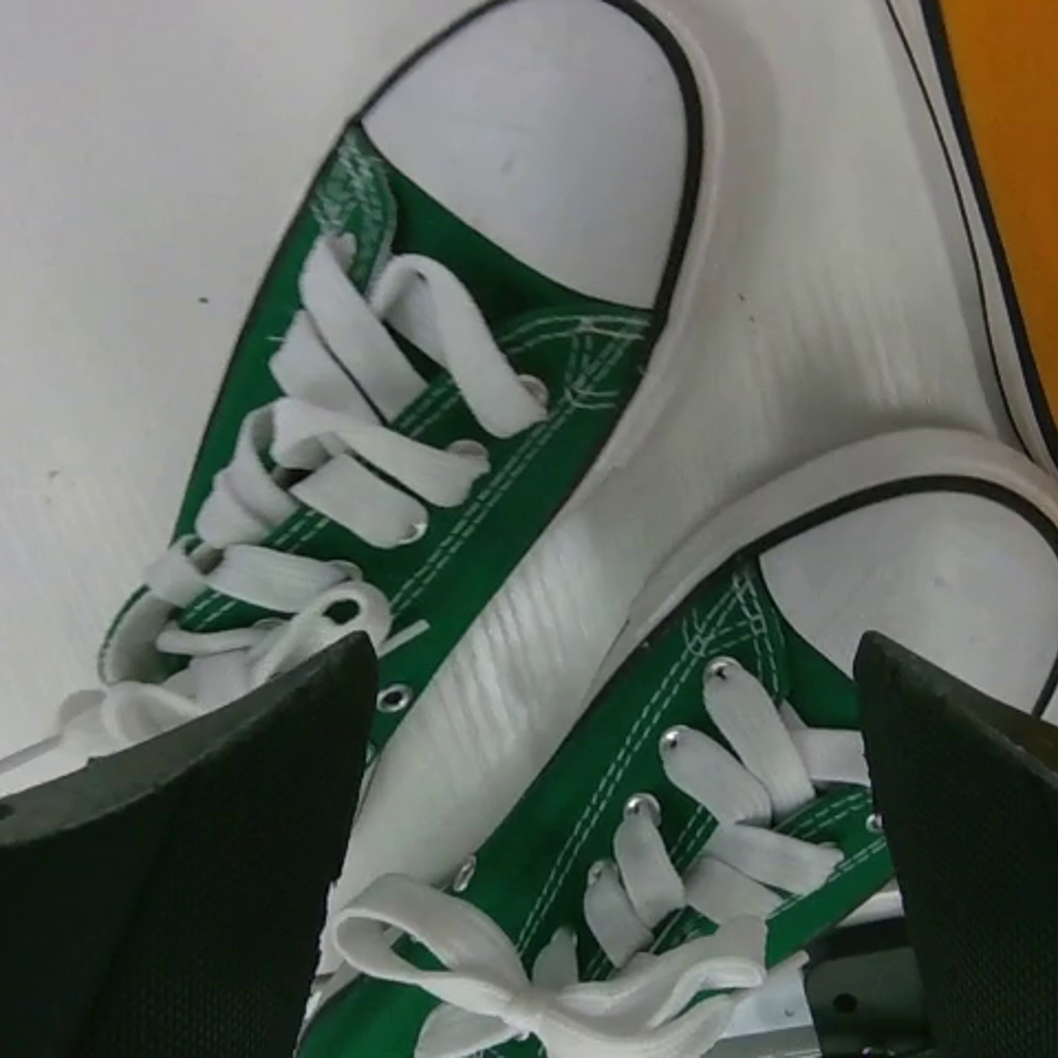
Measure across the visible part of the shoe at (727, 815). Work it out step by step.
Real size ≈ 7.7 cm
Edge pixels: (595, 691), (837, 919)
Apparent size = √((837 - 595)² + (919 - 691)²) = 332 px
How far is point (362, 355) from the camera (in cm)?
16.2
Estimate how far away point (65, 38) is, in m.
0.207
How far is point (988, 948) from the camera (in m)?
0.094
